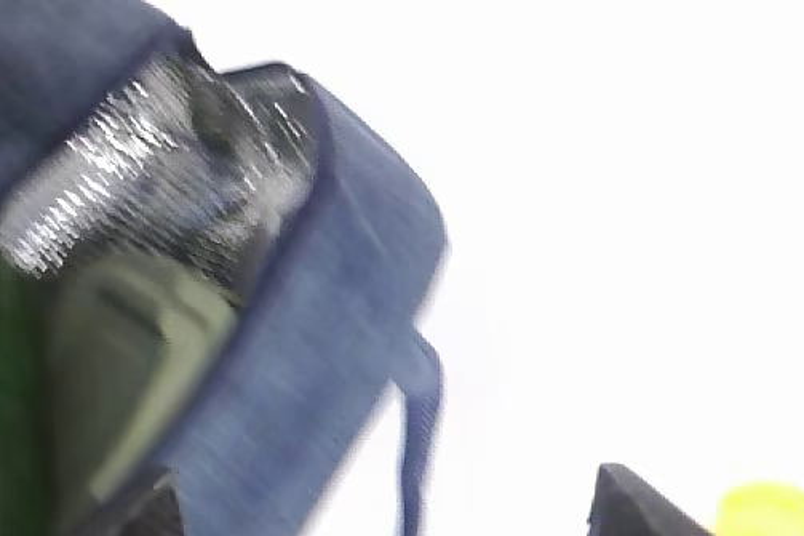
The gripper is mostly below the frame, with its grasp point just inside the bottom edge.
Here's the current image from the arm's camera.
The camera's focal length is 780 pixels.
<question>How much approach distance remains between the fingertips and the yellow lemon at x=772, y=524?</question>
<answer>0.163 metres</answer>
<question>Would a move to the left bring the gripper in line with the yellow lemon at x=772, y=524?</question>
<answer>nope</answer>
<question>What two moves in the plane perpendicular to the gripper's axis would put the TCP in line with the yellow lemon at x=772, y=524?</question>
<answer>right 0.164 metres, down 0.124 metres</answer>
